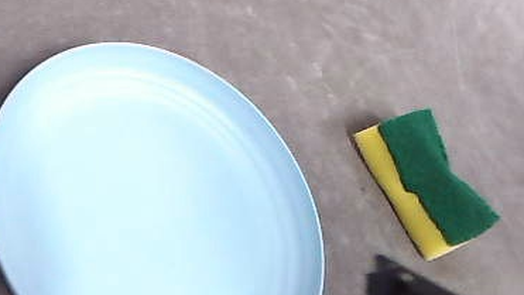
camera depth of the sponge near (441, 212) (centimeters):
45
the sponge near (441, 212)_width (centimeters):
5
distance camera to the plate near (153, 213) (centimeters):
36
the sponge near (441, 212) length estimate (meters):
0.10
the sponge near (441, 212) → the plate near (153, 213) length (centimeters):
22
